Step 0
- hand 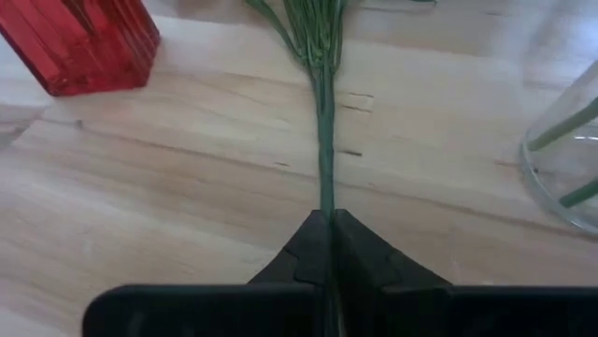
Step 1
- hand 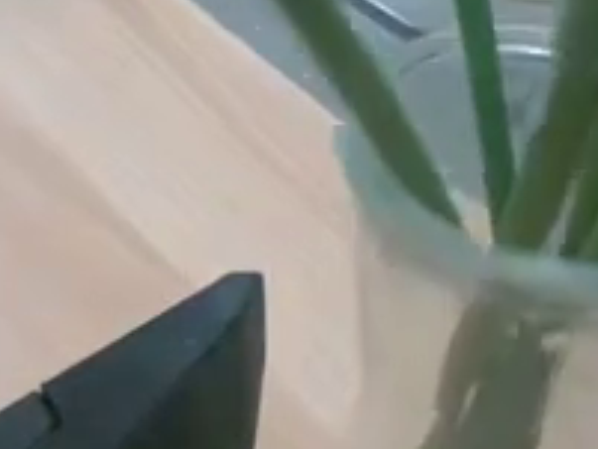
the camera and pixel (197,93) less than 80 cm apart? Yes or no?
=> Yes
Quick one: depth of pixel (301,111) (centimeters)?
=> 34.4
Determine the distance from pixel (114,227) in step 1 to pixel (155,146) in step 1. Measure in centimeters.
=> 4.1
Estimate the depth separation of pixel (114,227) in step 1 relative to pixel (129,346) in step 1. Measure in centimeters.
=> 20.2
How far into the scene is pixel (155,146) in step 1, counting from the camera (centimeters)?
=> 32.0
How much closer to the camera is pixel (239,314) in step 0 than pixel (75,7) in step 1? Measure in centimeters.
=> 34.7
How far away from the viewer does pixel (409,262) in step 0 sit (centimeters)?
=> 6.9
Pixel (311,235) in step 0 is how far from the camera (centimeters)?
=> 8.3
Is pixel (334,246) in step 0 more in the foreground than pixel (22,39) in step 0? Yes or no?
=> Yes
